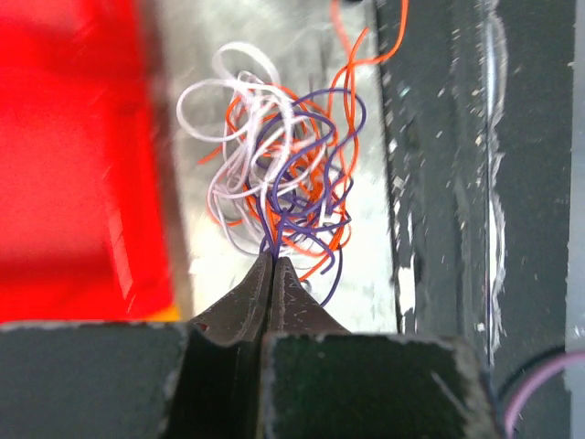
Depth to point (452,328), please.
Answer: Roughly 247 millimetres.
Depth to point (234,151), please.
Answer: Roughly 209 millimetres.
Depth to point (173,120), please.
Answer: Roughly 203 millimetres.
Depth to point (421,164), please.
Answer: Roughly 221 millimetres.
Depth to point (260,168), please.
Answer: Roughly 210 millimetres.
